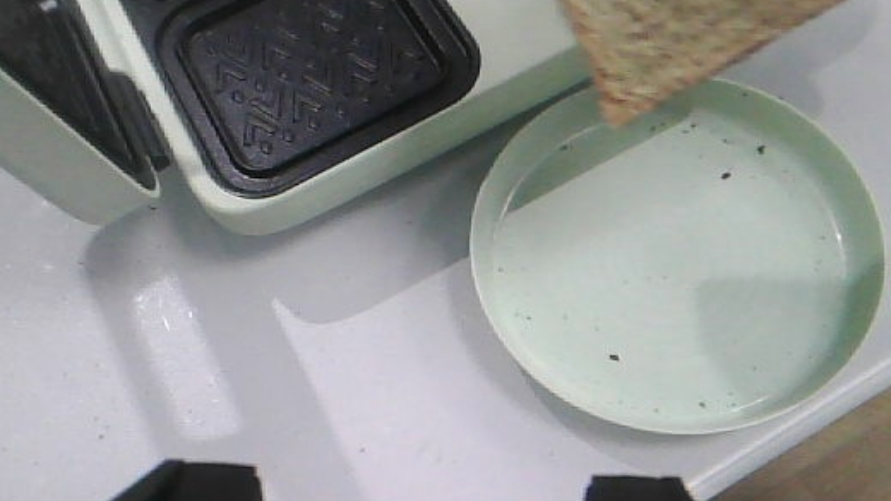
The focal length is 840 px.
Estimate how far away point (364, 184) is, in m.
0.40
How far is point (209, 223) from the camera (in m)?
0.44
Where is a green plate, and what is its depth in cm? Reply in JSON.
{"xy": [677, 265], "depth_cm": 40.0}
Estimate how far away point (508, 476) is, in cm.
37.7
